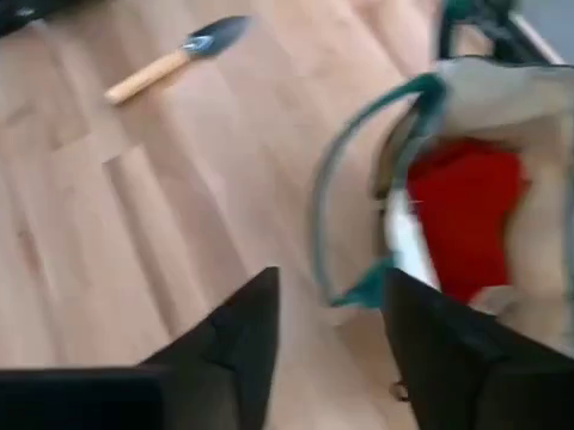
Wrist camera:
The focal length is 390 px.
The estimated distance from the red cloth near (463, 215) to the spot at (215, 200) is 21.9 cm.
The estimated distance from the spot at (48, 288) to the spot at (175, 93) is 22.9 cm.
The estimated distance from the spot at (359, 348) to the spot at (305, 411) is 6.6 cm.
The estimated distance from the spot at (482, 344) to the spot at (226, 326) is 4.4 cm.
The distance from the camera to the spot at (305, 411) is 31.0 cm.
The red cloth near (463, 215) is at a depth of 27.4 cm.
